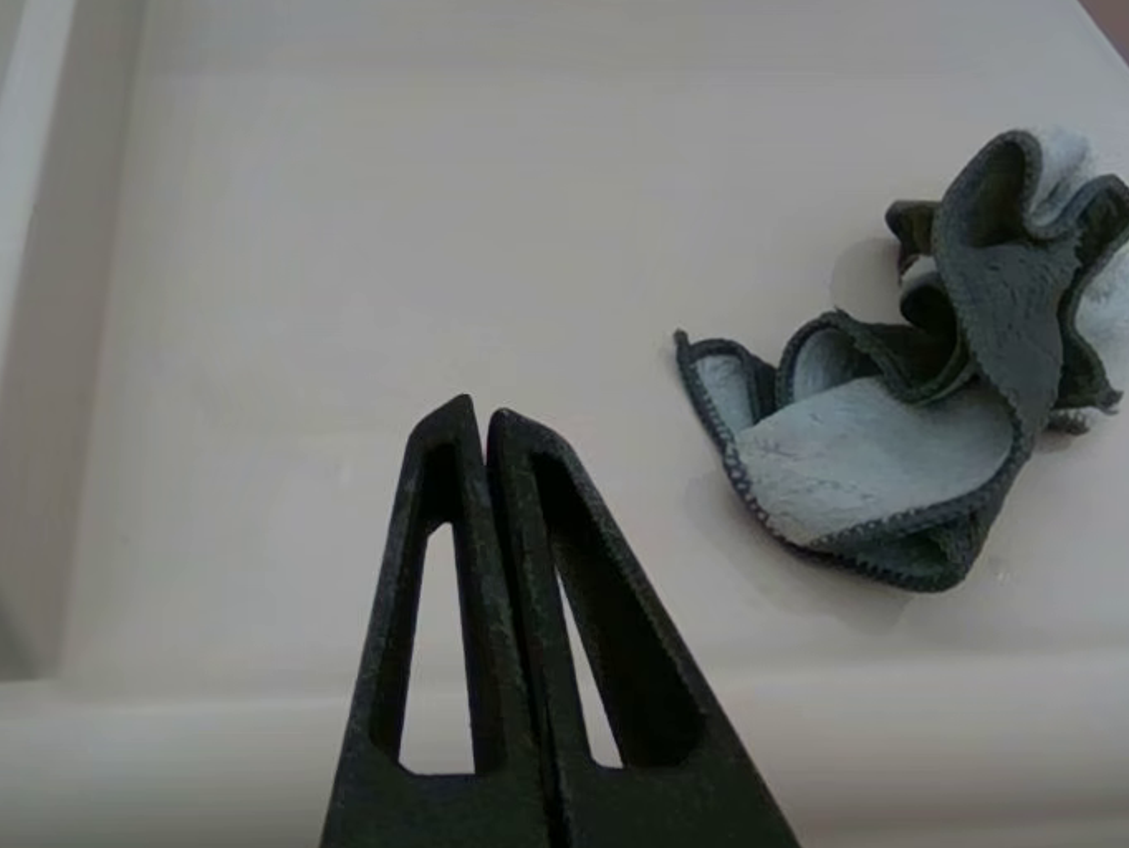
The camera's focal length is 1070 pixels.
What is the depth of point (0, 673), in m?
0.235
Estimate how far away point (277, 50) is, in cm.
39.3
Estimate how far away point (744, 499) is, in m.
0.283
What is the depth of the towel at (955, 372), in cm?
29.4
